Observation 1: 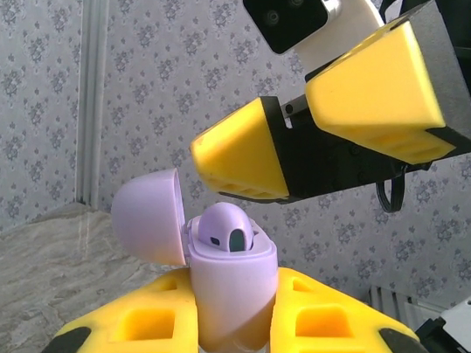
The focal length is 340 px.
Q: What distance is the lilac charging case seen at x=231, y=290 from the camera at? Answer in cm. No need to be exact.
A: 7 centimeters
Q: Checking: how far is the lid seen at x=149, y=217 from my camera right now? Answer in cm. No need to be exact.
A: 7 centimeters
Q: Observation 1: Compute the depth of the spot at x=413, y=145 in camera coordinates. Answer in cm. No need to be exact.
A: 12 centimeters
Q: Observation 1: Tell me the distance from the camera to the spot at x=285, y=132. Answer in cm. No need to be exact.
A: 20 centimeters
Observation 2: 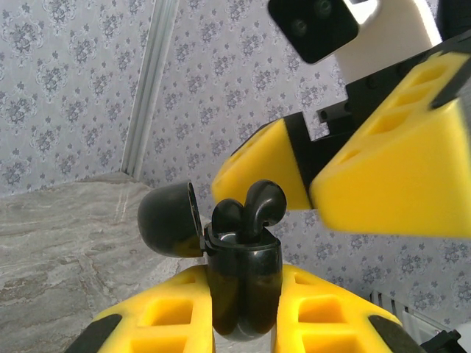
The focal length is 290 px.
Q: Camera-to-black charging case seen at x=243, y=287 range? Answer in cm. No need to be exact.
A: 8 centimeters
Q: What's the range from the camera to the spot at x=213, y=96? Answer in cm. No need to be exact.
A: 74 centimeters
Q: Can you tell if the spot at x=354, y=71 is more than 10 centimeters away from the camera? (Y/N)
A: Y
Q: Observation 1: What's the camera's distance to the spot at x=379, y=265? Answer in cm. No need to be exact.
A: 72 centimeters
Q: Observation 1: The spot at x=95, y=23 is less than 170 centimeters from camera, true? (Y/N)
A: Y
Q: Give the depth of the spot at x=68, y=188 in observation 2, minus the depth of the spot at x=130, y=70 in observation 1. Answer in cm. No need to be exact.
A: -14 centimeters
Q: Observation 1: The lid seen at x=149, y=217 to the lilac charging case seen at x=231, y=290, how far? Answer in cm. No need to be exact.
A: 2 centimeters
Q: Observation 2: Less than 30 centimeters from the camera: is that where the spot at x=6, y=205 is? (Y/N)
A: N
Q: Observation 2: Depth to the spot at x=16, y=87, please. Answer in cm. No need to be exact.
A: 51 centimeters
